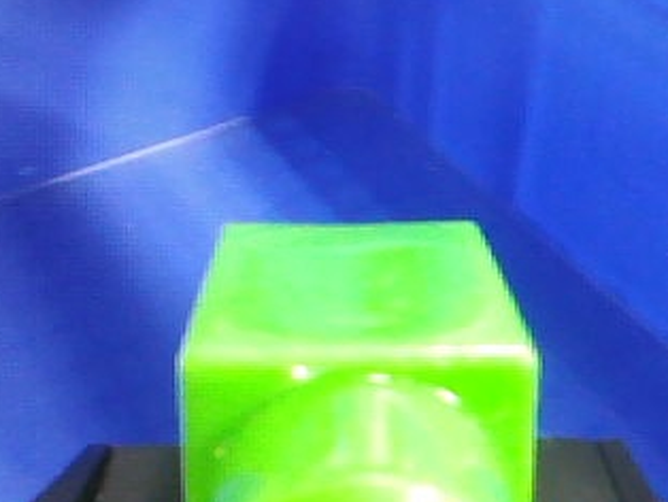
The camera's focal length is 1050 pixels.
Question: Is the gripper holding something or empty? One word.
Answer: Holding

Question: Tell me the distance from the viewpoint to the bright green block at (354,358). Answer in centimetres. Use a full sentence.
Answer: By my estimate, the bright green block at (354,358) is 9.4 cm from the camera.

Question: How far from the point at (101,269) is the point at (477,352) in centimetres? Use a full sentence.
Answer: distance from the point at (477,352) to the point at (101,269) is roughly 35.6 cm

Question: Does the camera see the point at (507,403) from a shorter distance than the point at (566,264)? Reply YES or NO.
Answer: YES

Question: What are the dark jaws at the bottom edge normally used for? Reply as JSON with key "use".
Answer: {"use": "gripping objects"}

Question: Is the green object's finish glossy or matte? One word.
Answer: Glossy

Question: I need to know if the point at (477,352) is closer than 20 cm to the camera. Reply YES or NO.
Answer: YES

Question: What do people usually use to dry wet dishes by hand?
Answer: A dish towel

